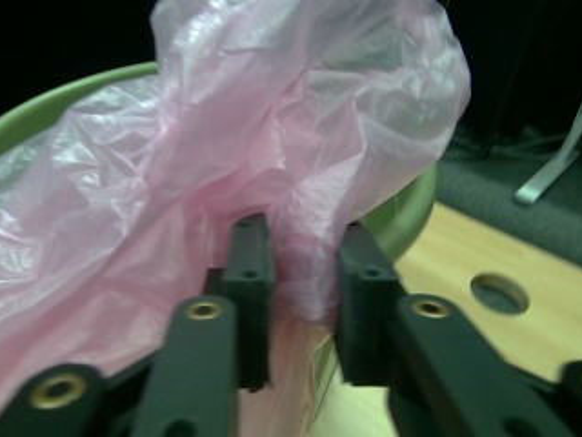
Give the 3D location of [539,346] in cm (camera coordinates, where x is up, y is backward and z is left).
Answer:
(-10.4, -33.4, -20.1)

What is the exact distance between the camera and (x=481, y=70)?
5.335 ft

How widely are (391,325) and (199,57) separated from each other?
0.093 meters

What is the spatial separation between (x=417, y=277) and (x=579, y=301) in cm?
14.0

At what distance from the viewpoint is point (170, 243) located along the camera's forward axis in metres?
0.119

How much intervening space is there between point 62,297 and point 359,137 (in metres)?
0.094

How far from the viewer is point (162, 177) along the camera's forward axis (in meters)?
0.117

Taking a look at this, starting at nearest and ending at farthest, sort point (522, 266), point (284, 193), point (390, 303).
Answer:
point (390, 303) < point (284, 193) < point (522, 266)

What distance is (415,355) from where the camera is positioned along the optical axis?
6.2 cm

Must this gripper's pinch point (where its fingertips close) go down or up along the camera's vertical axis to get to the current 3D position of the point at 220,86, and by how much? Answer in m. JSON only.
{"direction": "up", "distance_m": 0.044}

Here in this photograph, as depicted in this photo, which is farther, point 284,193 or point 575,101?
point 575,101

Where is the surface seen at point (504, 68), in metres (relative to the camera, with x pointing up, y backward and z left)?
(0.544, -1.481, -0.770)

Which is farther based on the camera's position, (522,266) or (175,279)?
(522,266)

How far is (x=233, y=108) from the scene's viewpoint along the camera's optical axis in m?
0.112

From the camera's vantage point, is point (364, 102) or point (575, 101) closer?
point (364, 102)

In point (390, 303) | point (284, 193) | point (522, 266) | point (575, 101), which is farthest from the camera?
point (575, 101)

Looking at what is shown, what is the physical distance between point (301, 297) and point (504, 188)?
1776 millimetres

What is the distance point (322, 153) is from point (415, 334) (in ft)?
0.174

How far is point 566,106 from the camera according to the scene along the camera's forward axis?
5.652 ft

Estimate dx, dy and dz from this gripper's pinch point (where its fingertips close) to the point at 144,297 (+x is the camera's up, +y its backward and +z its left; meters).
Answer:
(-0.018, -0.006, 0.046)

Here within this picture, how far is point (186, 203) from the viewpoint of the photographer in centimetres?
11.8

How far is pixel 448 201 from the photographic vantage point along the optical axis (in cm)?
157.8

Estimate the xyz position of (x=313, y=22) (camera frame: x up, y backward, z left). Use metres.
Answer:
(0.056, -0.113, -0.006)

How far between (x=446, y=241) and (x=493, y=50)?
1411mm

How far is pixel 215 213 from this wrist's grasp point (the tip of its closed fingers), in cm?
2.5

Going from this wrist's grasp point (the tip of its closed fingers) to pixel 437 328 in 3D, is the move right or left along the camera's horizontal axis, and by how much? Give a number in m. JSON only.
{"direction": "right", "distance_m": 0.023}

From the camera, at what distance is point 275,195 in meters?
0.106
